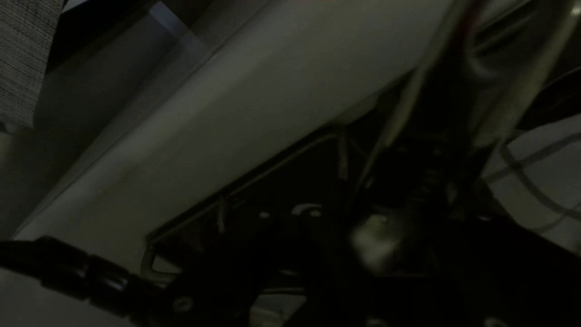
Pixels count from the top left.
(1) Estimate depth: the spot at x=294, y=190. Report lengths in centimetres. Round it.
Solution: Around 24 centimetres
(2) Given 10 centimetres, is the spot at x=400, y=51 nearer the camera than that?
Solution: Nope
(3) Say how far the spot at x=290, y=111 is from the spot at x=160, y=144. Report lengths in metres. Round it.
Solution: Around 0.09 metres
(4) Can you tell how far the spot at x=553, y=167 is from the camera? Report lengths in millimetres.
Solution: Around 152 millimetres
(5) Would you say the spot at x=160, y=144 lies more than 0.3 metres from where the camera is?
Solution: Nope
